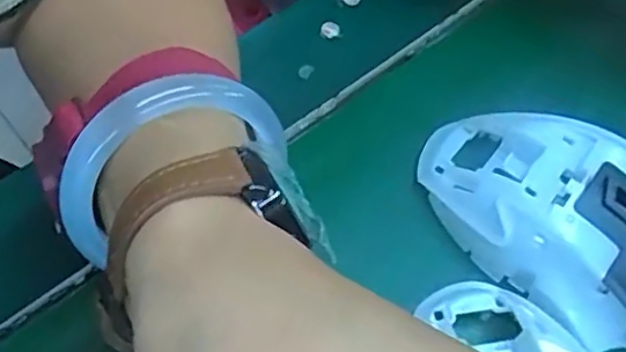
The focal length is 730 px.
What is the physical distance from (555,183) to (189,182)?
0.15 m

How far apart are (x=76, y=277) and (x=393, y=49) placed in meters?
0.17

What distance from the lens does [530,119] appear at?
281 millimetres

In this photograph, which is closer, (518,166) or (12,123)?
(518,166)

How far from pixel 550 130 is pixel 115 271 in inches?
6.90

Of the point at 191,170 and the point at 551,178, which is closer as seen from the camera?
the point at 191,170

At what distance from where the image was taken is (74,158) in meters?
0.20

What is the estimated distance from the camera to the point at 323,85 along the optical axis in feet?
1.04

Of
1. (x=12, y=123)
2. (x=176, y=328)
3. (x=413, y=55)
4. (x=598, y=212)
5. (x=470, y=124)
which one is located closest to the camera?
(x=176, y=328)

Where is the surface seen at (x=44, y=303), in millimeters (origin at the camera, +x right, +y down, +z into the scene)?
(-96, 46, 263)

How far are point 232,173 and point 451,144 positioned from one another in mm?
142

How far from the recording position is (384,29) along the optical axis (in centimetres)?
33.1

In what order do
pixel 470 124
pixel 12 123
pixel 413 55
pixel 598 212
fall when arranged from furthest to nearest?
pixel 12 123
pixel 413 55
pixel 470 124
pixel 598 212

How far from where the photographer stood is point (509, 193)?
262 mm

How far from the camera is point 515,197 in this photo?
0.26m

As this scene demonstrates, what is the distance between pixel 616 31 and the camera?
34.9 cm

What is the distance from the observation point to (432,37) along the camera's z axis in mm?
337

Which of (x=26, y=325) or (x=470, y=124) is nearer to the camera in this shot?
(x=26, y=325)

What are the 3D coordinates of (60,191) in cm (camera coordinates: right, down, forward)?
(-7.1, 0.4, 20.6)

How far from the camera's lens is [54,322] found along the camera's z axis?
26.5cm

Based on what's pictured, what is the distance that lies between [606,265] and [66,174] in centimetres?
17.7

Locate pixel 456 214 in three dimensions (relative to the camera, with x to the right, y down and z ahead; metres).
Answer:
(0.054, 0.014, 0.274)

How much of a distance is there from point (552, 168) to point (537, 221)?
24mm
